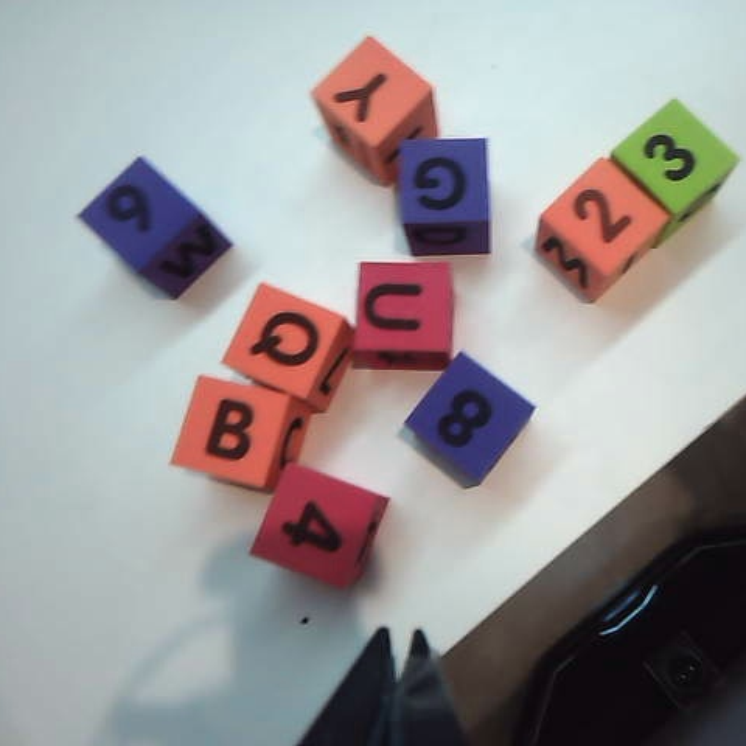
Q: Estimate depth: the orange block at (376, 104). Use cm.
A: About 40.1 cm.
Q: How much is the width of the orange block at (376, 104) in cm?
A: About 5.5 cm.
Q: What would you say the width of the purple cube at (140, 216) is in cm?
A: About 4.7 cm.
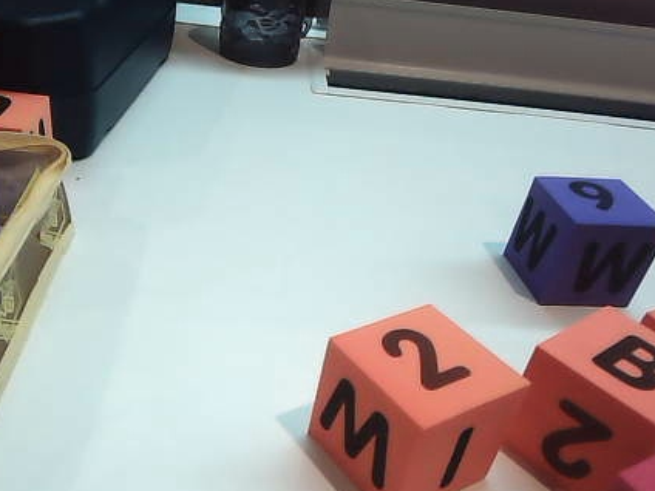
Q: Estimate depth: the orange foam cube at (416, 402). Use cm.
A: About 22.9 cm.
